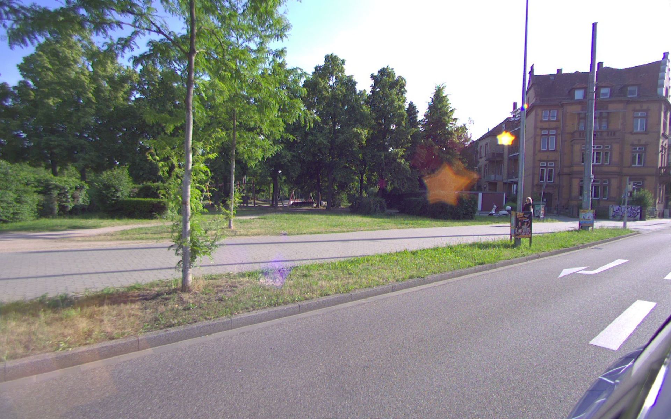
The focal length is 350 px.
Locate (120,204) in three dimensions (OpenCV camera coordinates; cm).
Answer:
(-1003, -5, 1653)

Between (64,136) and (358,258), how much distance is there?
26578 millimetres

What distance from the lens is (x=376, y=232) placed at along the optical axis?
45.0 ft

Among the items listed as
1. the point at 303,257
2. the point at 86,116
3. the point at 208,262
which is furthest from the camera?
the point at 86,116

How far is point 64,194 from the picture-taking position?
56.4 ft

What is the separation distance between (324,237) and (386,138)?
19325 mm

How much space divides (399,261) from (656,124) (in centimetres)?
4604

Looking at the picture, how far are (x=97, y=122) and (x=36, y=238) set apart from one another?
2005cm

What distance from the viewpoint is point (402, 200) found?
30.6 metres

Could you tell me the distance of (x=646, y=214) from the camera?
3325 cm

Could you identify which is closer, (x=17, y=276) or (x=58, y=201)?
(x=17, y=276)

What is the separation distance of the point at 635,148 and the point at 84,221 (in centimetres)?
5054

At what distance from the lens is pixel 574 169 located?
3936 cm

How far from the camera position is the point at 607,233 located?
17352 millimetres

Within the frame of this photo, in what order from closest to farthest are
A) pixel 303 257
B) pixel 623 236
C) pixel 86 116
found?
pixel 303 257, pixel 623 236, pixel 86 116

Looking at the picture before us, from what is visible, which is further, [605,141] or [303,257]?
[605,141]

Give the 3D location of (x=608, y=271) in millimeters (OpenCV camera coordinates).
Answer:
(6596, 1505, 8258)

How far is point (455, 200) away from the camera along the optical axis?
972 inches

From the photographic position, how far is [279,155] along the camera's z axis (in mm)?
26786

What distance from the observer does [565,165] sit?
4016cm

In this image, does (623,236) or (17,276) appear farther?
(623,236)

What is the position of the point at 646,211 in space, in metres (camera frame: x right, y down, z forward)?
(30.24, 0.59, 33.25)

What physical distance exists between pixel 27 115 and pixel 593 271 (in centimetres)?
3432
